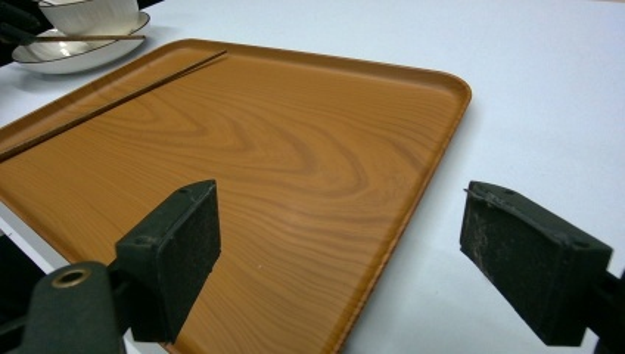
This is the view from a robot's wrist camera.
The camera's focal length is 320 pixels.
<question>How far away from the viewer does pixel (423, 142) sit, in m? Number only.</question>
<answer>0.223</answer>
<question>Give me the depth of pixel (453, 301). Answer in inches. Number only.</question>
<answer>5.8</answer>
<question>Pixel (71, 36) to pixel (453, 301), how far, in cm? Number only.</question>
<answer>53.6</answer>
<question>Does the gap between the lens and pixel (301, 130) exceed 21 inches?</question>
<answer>No</answer>
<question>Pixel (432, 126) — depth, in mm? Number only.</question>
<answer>234</answer>
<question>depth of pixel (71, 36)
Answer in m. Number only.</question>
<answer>0.425</answer>
